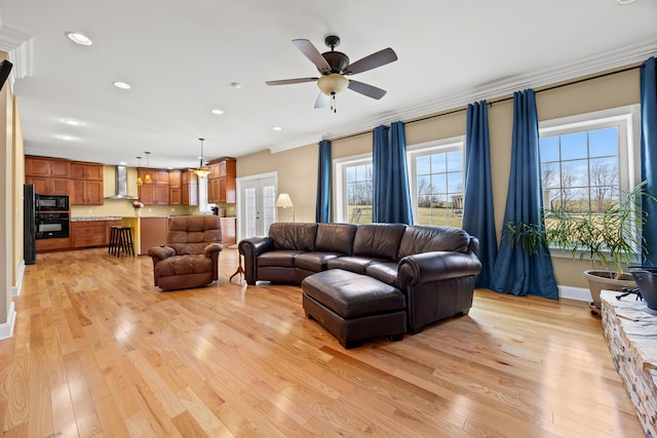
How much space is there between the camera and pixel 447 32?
2.55 meters

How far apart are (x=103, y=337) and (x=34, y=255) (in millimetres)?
5356

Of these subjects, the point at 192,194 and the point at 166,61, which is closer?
the point at 166,61

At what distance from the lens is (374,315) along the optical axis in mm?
2266

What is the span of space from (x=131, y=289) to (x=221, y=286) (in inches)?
47.1

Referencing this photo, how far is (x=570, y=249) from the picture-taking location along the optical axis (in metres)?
3.22

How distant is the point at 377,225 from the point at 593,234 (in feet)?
7.56

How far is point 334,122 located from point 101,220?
753 centimetres

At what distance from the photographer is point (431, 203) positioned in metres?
4.41

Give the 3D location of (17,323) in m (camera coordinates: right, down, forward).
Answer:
(-2.99, 1.01, 2.70)

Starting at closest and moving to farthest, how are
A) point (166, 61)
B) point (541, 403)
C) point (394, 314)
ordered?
point (541, 403) → point (394, 314) → point (166, 61)

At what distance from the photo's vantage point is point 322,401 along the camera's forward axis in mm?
1609

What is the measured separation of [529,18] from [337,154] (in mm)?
3549

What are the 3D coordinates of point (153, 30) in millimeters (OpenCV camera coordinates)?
(-1537, -1659, 2461)

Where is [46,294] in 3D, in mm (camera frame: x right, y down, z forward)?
(-3669, 989, 3648)

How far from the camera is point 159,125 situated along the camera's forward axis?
16.7ft

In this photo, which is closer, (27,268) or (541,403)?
(541,403)

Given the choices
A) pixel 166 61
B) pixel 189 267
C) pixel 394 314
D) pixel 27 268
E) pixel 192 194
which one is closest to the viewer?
pixel 394 314

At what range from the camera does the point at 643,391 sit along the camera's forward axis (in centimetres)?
136

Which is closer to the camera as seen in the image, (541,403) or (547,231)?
(541,403)

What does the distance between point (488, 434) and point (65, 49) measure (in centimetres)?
447

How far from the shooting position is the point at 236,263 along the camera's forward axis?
584cm

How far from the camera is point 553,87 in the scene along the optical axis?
3.31 metres
